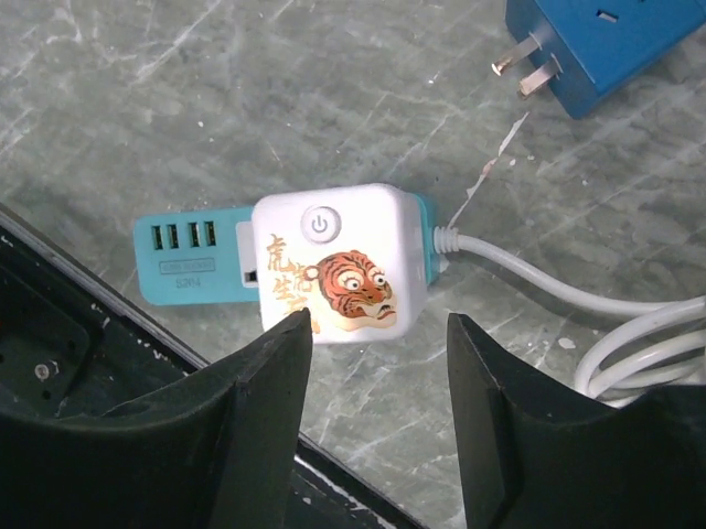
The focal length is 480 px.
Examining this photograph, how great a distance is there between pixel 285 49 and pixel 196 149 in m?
0.076

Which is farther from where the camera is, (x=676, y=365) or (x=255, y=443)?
(x=676, y=365)

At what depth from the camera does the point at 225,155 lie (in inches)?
11.00

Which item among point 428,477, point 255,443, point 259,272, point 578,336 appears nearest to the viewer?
point 255,443

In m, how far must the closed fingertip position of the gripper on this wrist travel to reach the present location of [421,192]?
0.118

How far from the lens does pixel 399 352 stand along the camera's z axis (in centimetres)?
26.4

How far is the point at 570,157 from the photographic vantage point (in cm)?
22.7

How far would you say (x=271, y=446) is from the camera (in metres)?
0.103

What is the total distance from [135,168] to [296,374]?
8.69 inches

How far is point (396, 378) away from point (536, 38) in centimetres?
18.3

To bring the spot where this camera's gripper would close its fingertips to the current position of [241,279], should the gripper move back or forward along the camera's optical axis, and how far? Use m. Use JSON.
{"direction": "forward", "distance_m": 0.103}

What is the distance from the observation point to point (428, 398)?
0.262 meters

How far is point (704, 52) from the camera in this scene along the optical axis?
0.205 m

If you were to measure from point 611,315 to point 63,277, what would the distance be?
0.327 m

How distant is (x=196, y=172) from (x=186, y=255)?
0.184 feet

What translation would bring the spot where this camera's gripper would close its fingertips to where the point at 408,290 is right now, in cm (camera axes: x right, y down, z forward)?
(1.1, -0.9, 1.8)

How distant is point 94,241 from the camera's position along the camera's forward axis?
0.312m

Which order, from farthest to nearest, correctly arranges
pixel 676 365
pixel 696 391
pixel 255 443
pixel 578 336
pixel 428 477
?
1. pixel 428 477
2. pixel 578 336
3. pixel 676 365
4. pixel 255 443
5. pixel 696 391

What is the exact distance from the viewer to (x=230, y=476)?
77 millimetres

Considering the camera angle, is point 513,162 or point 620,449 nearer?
point 620,449

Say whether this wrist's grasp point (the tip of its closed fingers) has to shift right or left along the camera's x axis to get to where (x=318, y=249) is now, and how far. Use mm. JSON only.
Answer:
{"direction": "left", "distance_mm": 21}

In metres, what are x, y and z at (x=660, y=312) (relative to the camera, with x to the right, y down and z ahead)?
(0.131, 0.021, 0.192)

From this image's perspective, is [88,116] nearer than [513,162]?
No

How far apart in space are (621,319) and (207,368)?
0.207 meters

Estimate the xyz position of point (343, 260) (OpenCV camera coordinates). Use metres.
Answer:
(-0.003, -0.001, 0.170)

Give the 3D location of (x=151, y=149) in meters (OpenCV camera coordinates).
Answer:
(-0.117, -0.068, 0.292)

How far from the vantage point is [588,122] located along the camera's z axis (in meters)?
0.223
